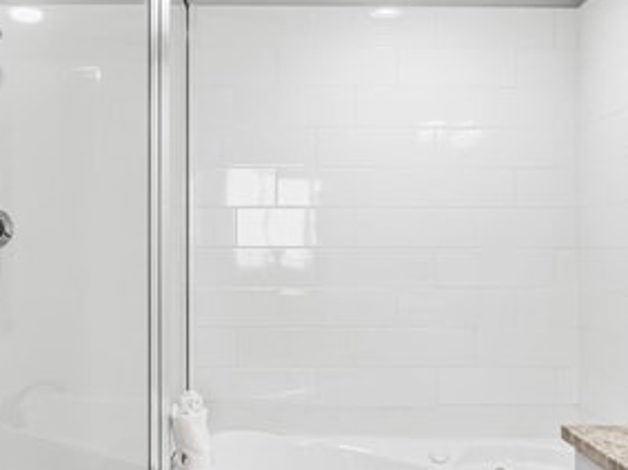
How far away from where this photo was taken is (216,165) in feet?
11.9

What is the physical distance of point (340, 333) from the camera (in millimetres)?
3624

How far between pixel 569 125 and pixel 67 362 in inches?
85.6

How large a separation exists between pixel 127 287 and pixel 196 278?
0.80m

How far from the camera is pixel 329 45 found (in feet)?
11.9

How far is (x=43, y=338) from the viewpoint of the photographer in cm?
264

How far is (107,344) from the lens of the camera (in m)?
2.79

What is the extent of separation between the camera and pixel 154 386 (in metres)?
2.87

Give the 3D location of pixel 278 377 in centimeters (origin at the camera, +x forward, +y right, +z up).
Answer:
(361, -14, -57)

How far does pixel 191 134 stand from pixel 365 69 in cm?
73

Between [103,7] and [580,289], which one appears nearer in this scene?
[103,7]

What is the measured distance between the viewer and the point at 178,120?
3489 mm

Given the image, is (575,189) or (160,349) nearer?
(160,349)

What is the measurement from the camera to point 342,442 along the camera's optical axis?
11.4 feet

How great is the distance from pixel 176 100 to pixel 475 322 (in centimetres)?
146

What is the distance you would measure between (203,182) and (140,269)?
836 millimetres

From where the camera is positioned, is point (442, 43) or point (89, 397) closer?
point (89, 397)

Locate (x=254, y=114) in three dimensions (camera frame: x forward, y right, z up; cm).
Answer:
(363, -24, 48)

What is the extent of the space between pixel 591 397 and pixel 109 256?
1917 mm

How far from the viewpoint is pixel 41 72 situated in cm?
261

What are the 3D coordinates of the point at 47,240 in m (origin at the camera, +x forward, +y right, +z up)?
(2.65, -0.78, -0.02)
